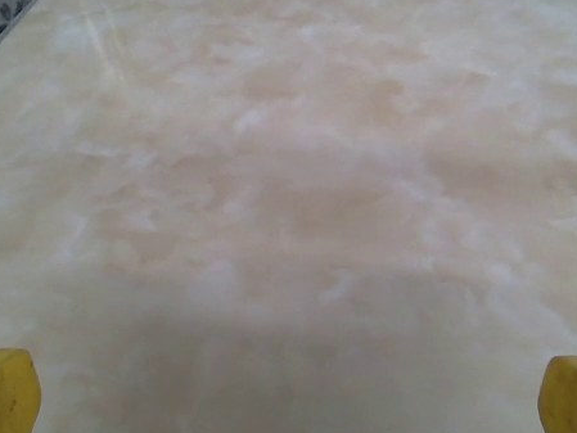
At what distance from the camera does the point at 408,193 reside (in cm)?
22.7

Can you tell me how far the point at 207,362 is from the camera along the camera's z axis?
0.183 m

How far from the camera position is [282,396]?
17.5 cm

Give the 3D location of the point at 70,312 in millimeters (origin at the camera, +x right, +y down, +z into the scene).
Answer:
(-85, 37, 197)

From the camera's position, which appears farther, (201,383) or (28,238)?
(28,238)

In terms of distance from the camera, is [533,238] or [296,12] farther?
[296,12]

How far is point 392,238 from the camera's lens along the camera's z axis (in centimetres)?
21.3

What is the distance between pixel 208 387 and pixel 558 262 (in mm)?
144

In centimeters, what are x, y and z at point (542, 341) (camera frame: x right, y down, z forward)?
(9.2, 4.5, 18.4)

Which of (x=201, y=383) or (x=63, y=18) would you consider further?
(x=63, y=18)

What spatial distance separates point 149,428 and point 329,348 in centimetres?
6.7

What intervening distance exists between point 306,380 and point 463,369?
0.055m

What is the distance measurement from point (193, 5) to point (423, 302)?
0.823 feet

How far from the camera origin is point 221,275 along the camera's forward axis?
0.205 meters

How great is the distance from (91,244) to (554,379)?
18.3 centimetres

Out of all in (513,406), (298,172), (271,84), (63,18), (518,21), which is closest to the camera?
(513,406)

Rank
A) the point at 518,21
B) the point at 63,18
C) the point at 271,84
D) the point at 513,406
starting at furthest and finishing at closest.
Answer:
the point at 63,18
the point at 518,21
the point at 271,84
the point at 513,406

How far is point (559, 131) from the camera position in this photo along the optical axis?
247 millimetres

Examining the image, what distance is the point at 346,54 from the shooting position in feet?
0.959

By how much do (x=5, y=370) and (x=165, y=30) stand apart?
27.3 centimetres

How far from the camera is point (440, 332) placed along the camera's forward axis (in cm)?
18.7

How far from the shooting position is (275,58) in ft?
0.959

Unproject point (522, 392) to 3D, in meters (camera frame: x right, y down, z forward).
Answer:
(0.079, 0.059, 0.173)
